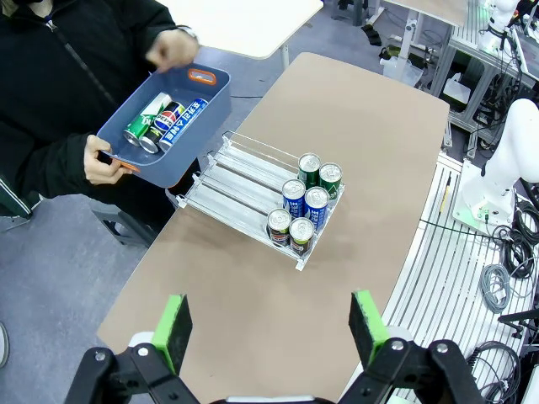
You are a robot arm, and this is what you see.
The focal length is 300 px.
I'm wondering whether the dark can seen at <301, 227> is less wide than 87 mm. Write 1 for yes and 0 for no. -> 1
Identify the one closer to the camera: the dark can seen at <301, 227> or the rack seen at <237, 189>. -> Comparing the dark can seen at <301, 227> and the rack seen at <237, 189>, the smaller distance from the camera belongs to the dark can.
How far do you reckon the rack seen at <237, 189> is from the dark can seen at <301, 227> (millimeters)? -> The vector from the rack seen at <237, 189> to the dark can seen at <301, 227> has a length of 263 mm.
